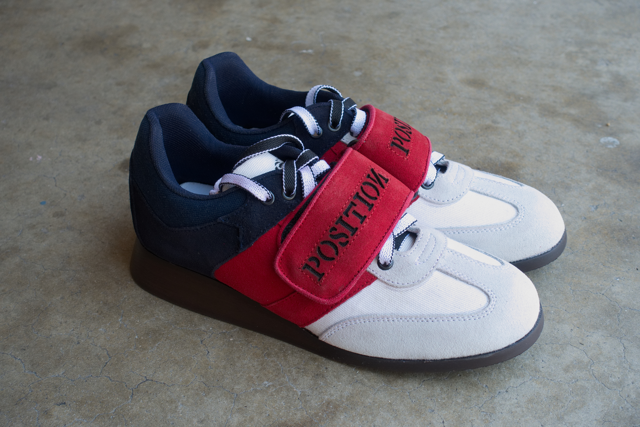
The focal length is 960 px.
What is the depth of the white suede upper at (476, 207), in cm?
70.2
